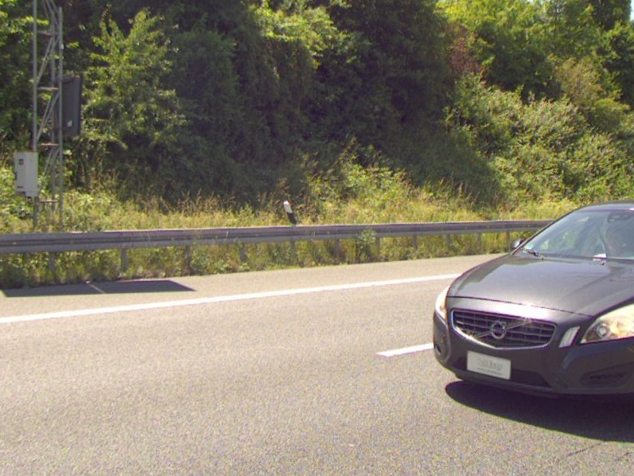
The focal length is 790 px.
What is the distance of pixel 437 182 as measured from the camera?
2617 cm

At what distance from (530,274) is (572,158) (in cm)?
2834

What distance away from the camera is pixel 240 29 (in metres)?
23.0

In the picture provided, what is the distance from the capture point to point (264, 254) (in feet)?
53.0

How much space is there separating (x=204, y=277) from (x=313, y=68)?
48.3 ft

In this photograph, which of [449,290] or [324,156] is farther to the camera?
[324,156]

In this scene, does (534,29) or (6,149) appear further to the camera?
(534,29)

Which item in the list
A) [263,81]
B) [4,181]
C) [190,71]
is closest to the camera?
[4,181]

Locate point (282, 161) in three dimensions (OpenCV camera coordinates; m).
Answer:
(-0.99, -2.07, 22.38)

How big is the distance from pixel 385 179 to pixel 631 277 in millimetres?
18722

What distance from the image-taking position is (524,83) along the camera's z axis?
3435 cm

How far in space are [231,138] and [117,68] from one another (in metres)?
4.71

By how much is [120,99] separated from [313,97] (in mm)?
8449

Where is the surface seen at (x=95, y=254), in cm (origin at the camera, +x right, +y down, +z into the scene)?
(-393, 28, 1385)

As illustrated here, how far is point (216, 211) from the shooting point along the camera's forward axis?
18453 mm

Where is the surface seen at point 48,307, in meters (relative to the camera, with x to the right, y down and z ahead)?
(-3.35, 0.83, 9.76)

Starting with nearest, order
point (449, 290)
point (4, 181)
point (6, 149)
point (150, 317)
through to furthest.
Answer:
point (449, 290), point (150, 317), point (4, 181), point (6, 149)

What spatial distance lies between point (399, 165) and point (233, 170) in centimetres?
703

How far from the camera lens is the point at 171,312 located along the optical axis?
9.62 metres

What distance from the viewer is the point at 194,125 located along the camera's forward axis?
67.3 feet

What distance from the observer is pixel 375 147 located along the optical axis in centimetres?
2604

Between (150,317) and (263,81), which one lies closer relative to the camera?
(150,317)

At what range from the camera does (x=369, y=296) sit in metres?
11.3
